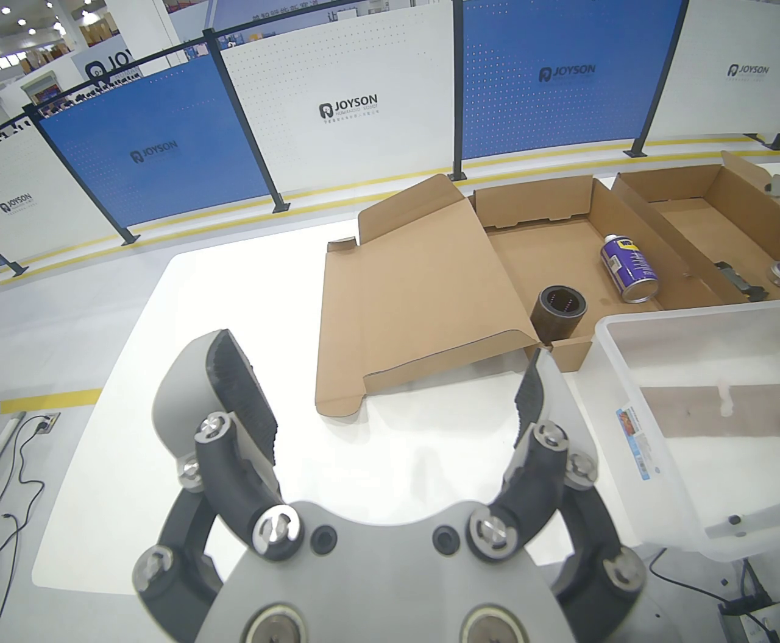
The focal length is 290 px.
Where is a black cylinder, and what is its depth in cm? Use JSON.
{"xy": [560, 311], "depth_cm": 33.9}
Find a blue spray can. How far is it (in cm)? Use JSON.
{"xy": [629, 268], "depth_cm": 37.3}
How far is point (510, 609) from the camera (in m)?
0.048
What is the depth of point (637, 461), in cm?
25.7
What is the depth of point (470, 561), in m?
0.055
